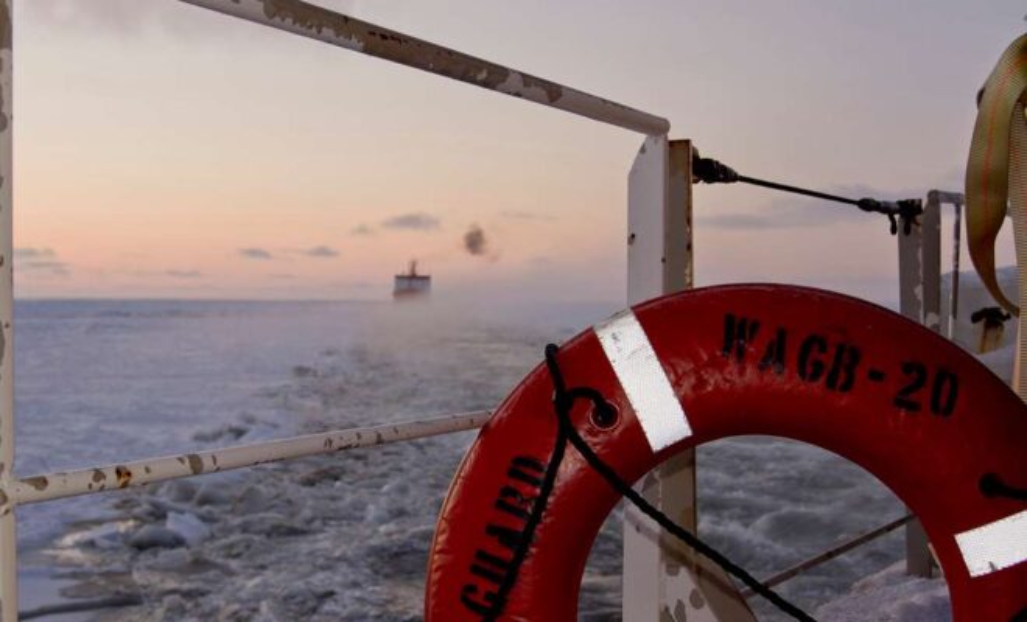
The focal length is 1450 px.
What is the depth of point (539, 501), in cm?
158.4
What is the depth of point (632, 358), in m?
1.58
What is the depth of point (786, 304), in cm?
157.5
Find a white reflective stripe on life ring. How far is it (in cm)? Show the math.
Location: (643, 380)
Edge pixels: (612, 317), (674, 442)
Apparent size = √((674 − 612)² + (442 − 317)²) = 140 px
True size ≈ 15.3 cm
Distance = focal length × true size ÷ apparent size = 1450 × 15.3 ÷ 140 = 158.5 cm
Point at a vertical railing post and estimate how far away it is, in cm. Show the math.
Location: (926, 314)
Edge pixels: (917, 576), (929, 193)
Apparent size = √((929 − 917)² + (576 − 193)²) = 383 px
True size ≈ 79.7 cm
Distance = focal length × true size ÷ apparent size = 1450 × 79.7 ÷ 383 = 301.7 cm
